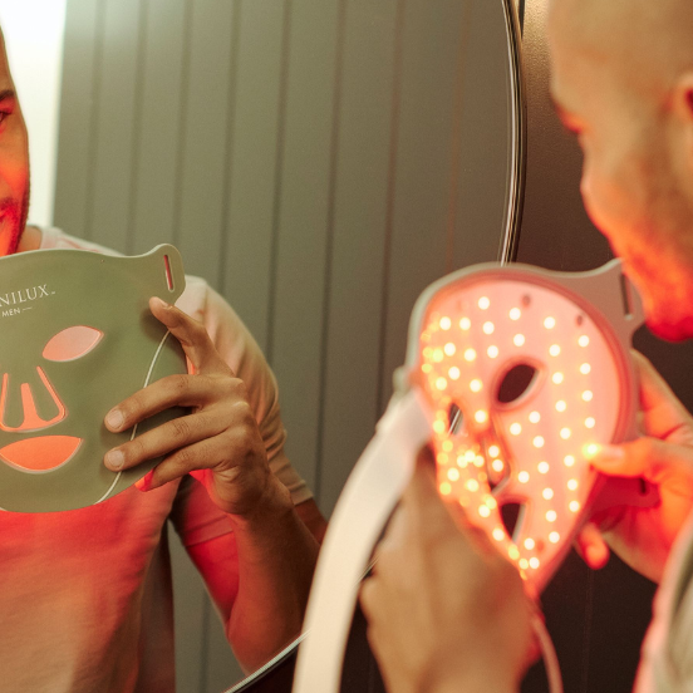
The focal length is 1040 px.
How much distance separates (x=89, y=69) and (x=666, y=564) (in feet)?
1.97

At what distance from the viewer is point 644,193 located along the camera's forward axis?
1.57 ft

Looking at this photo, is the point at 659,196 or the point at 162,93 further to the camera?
the point at 162,93

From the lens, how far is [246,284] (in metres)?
0.92

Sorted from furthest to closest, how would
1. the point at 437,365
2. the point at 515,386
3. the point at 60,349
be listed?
the point at 515,386 > the point at 60,349 > the point at 437,365

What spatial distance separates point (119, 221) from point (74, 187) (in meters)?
0.05

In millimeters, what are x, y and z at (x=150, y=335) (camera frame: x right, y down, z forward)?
(-160, -9, 852)

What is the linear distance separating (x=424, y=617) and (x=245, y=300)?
0.47 metres

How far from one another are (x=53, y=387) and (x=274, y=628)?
0.29m

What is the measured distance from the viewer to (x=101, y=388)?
838 mm

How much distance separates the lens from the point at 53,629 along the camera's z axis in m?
0.87

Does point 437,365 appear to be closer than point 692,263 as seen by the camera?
No

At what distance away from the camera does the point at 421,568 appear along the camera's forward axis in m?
0.51

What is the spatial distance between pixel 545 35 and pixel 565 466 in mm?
561

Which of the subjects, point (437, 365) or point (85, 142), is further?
point (85, 142)

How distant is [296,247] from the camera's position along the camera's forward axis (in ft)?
3.08

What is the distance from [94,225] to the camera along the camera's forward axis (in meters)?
0.86

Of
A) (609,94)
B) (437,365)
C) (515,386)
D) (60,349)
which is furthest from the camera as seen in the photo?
(515,386)

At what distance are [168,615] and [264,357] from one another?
0.24 m

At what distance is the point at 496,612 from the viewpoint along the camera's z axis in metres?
0.51

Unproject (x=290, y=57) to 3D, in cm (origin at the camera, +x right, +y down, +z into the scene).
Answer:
(-5, -26, 93)

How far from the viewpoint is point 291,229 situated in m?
0.94

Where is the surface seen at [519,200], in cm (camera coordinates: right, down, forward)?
(16, -14, 97)
